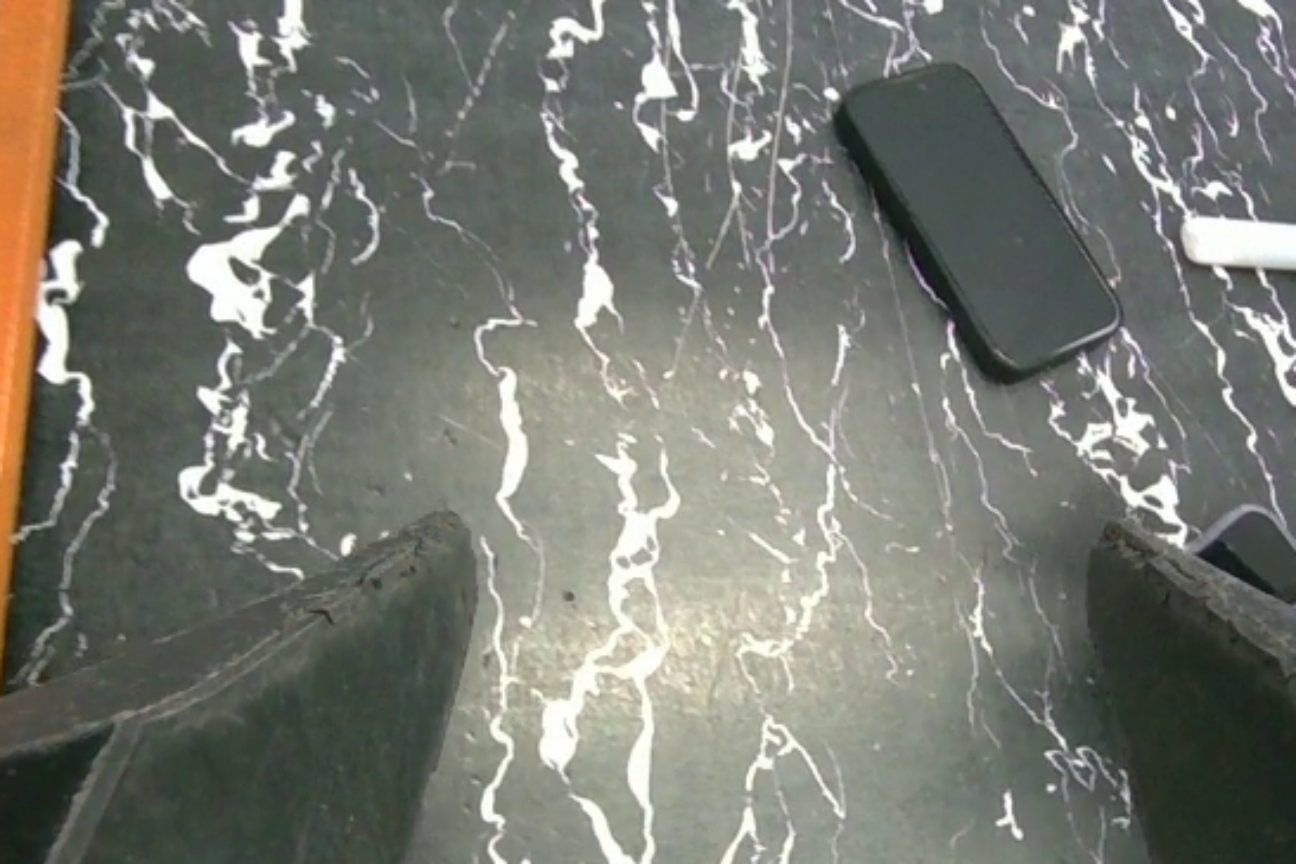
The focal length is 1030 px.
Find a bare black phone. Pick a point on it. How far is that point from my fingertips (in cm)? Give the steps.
Where the fingertips would meet: at (777, 539), depth ~ 14.9 cm
Bare black phone: at (970, 204), depth ~ 44.9 cm
Ahead = object depth - fingertip depth = 44.9 - 14.9 = 30.0 cm
Right of the fingertips ~ 7.9 cm
Down from the fingertips ~ -11.1 cm
Straight-line distance = sqrt(ahead**2 + right**2 + down**2) = sqrt(30.0**2 + 7.9**2 + (-11.1)**2) = 32.9 cm
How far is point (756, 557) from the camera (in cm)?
37.1
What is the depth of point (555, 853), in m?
0.32
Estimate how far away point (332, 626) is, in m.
0.10
